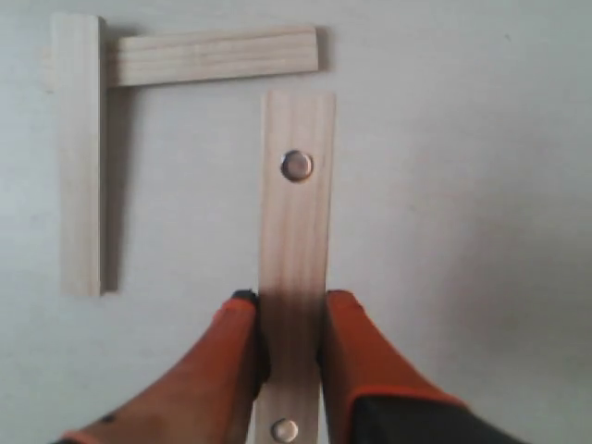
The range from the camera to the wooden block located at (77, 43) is 7 in.
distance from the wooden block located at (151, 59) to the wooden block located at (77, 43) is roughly 1 in
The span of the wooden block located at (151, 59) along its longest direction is 3 in.
